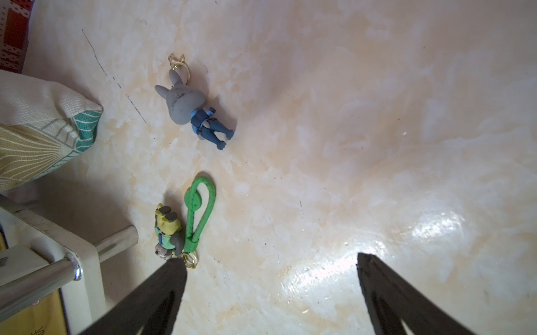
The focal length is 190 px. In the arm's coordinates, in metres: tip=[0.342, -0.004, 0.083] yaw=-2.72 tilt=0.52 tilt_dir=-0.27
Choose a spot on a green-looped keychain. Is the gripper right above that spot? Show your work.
Green-looped keychain: pixel (193, 198)
Going straight down, the gripper lands at: (305, 216)
Error right in the image ≈ -0.123 m
Error up in the image ≈ -0.001 m
Image right, in the arm's axes = (cos(yaw), sin(yaw)) = (cos(-2.72), sin(-2.72)) = (-0.912, -0.409)
Image up, in the arm's axes = (-sin(yaw), cos(yaw)) = (0.409, -0.912)
Move = error right · image right + error up · image up = -0.123 · (-0.912, -0.409) + (-0.001) · (0.409, -0.912) = (0.112, 0.051) m
New position = tip + move = (0.342, -0.004) + (0.112, 0.051) = (0.454, 0.047) m
Distance to move = √(0.112² + 0.051²) = 0.123 m
Lined up (within 0.02 m)? 0.123 ≥ 0.02, so no
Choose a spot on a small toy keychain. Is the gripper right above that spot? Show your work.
Small toy keychain: pixel (185, 99)
Going straight down, the gripper lands at: (305, 216)
Error right in the image ≈ -0.097 m
Error up in the image ≈ 0.091 m
Image right, in the arm's axes = (cos(yaw), sin(yaw)) = (cos(-2.72), sin(-2.72)) = (-0.912, -0.409)
Image up, in the arm's axes = (-sin(yaw), cos(yaw)) = (0.409, -0.912)
Move = error right · image right + error up · image up = -0.097 · (-0.912, -0.409) + 0.091 · (0.409, -0.912) = (0.126, -0.043) m
New position = tip + move = (0.342, -0.004) + (0.126, -0.043) = (0.468, -0.047) m
Distance to move = √(0.126² + (-0.043)²) = 0.133 m
Lined up (within 0.02 m)? 0.133 ≥ 0.02, so no
